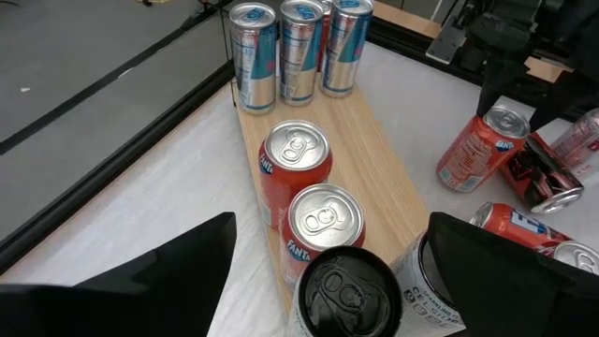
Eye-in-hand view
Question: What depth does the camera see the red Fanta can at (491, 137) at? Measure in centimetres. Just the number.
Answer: 35.6

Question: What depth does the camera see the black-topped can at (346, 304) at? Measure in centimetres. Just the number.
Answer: 15.3

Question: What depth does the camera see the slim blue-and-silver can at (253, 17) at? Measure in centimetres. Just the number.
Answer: 33.6

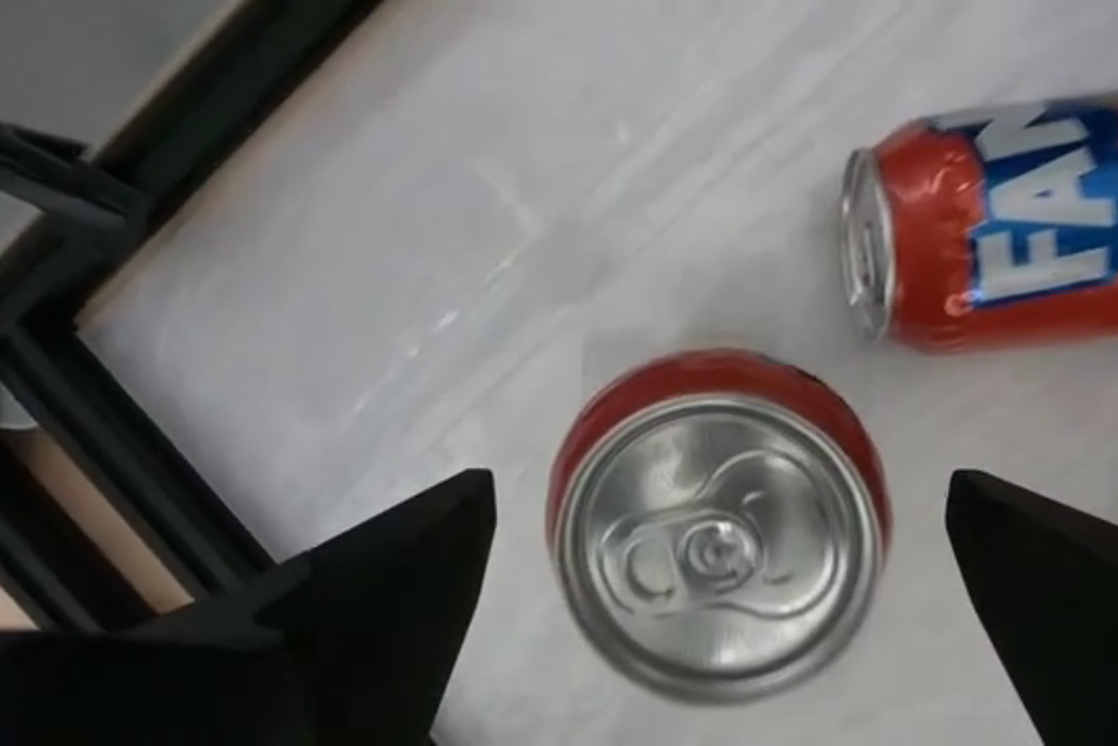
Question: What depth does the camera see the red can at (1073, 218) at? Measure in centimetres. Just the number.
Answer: 15.3

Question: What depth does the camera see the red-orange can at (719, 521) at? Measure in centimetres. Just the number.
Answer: 11.0

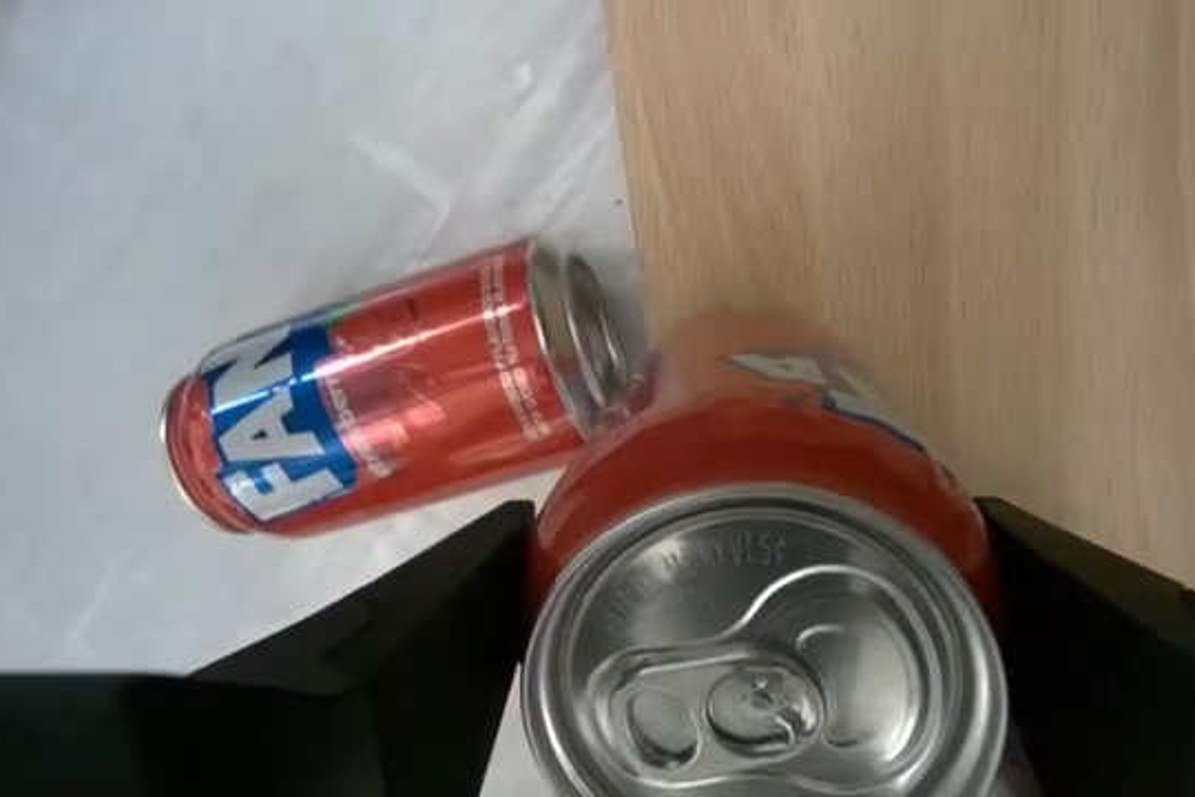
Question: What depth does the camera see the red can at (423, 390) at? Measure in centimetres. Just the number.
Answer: 18.1

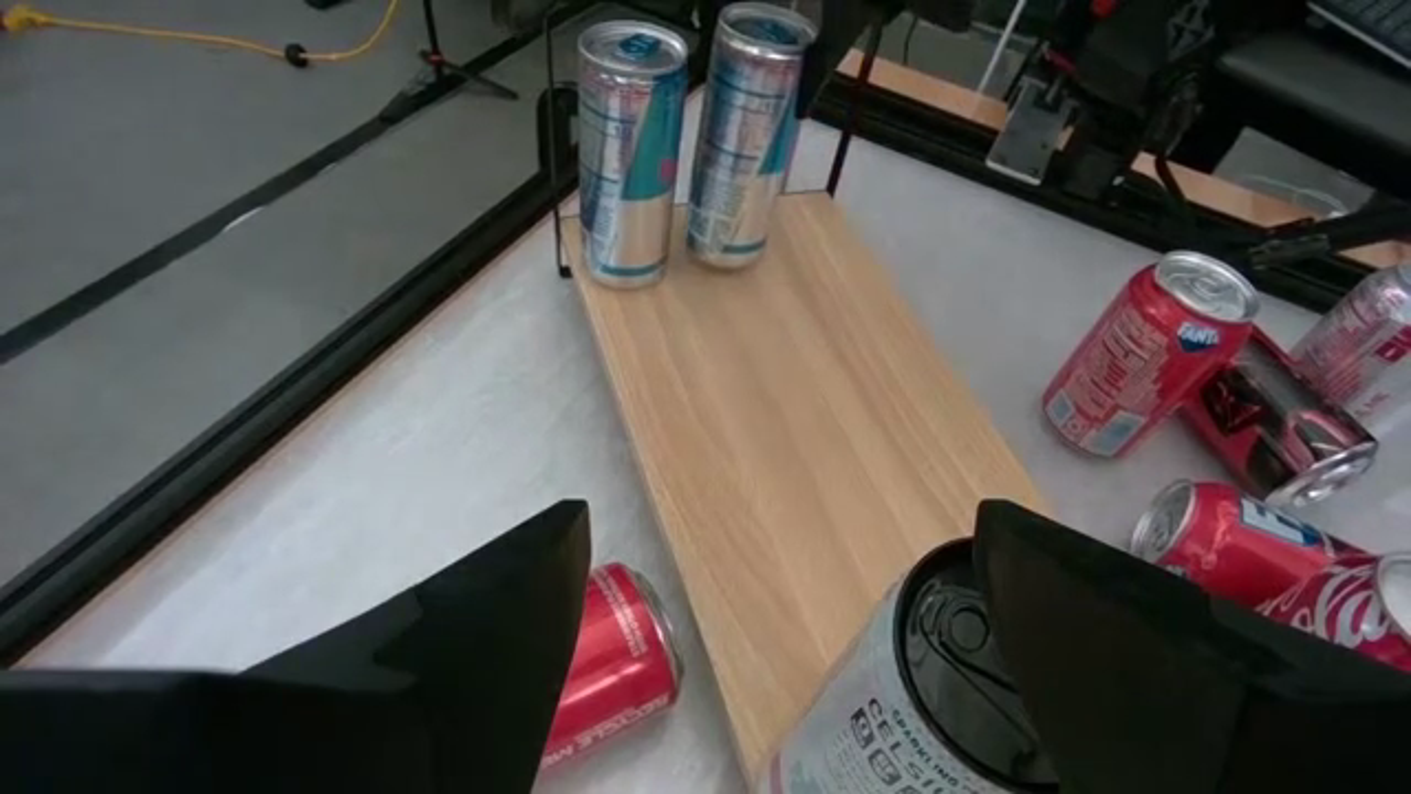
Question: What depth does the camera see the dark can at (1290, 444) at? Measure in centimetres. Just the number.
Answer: 40.9

